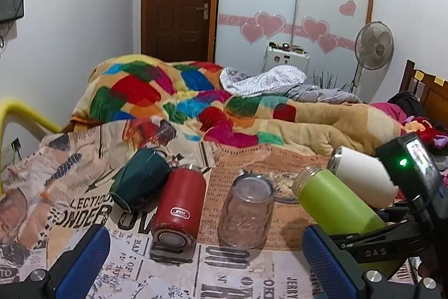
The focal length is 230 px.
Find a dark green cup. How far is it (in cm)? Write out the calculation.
Position in the image: (143, 175)
Edges: (124, 165), (154, 195)
Apparent size = √((154 − 124)² + (195 − 165)²) = 42 px
Physical size ≈ 6.3 cm
Distance from the camera = focal length × physical size / apparent size = 230 × 6.3 / 42 = 34.5 cm
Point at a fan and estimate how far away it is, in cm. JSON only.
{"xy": [373, 46], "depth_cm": 126.1}
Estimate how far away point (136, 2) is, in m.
2.229
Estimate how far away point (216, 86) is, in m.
1.034
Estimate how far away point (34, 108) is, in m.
1.123
